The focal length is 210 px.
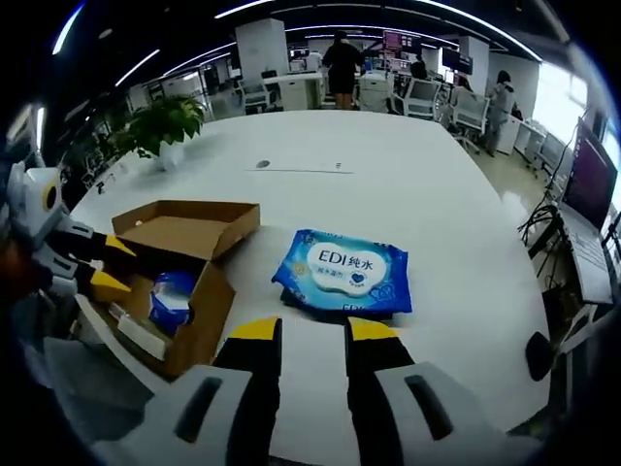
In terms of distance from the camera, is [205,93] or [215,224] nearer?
[215,224]

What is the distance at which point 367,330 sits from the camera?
88 mm

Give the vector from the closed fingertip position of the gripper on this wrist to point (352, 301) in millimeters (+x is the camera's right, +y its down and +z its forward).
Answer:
(40, 33, 110)

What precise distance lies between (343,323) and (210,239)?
0.235 metres

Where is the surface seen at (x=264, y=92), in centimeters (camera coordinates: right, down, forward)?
(-75.3, -220.1, 269.5)

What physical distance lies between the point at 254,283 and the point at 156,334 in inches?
8.02

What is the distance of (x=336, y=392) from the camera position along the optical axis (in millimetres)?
187

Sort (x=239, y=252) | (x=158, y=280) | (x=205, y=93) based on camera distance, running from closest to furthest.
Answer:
1. (x=158, y=280)
2. (x=239, y=252)
3. (x=205, y=93)

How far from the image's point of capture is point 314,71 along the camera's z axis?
13.429 ft

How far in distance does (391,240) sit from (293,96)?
311.6 centimetres

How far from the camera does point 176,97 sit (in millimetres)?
523

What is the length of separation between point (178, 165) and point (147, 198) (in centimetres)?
20.1

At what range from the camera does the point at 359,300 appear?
23.8cm

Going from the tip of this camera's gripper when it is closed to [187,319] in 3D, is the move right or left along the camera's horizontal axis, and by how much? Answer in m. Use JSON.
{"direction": "left", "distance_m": 0.152}

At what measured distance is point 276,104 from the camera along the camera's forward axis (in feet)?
9.588

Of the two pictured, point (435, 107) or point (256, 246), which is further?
point (435, 107)

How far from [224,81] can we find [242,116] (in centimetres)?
523.8

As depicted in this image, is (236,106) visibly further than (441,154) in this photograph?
Yes

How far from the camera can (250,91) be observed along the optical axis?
2698 mm

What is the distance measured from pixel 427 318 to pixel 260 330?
0.251m

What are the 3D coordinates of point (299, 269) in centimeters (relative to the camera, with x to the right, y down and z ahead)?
(-1.6, 5.4, 27.5)

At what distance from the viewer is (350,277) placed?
0.259m

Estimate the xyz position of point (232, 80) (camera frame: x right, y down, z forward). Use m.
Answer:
(-2.200, -4.172, 4.269)

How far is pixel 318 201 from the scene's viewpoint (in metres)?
0.422

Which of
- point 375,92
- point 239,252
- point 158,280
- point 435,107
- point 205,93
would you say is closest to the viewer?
point 158,280

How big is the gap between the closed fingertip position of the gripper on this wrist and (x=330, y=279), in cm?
13.3

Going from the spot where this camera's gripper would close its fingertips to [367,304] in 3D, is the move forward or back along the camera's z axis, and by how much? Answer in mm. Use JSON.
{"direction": "forward", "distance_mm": 105}
